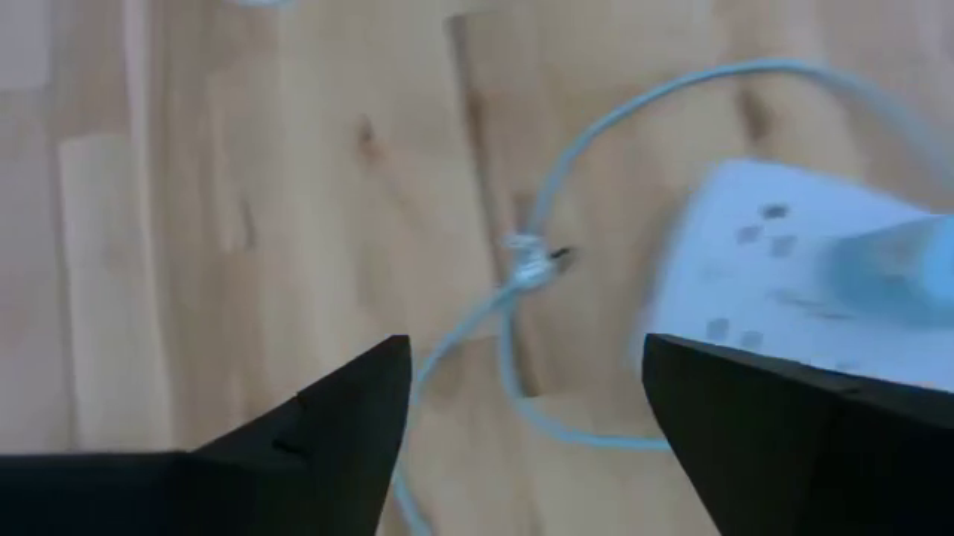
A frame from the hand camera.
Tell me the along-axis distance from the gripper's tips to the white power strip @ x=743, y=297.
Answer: 6.6 centimeters.
